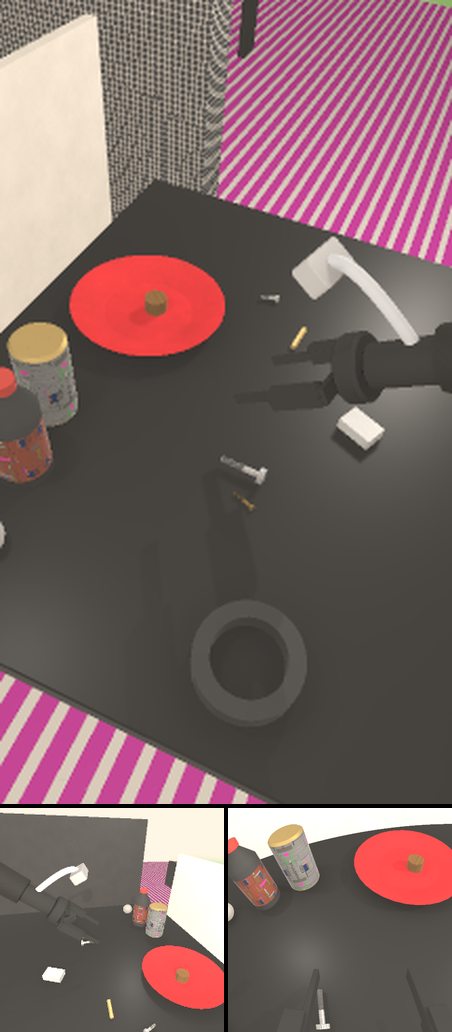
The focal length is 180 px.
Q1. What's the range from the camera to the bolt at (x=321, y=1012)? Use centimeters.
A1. 21.9

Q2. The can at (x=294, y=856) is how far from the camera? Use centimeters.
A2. 27.9

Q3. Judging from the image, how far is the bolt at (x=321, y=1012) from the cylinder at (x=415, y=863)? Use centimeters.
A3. 30.4

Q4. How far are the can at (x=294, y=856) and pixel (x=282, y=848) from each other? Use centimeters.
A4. 2.6

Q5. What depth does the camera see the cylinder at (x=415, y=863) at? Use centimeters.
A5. 30.7

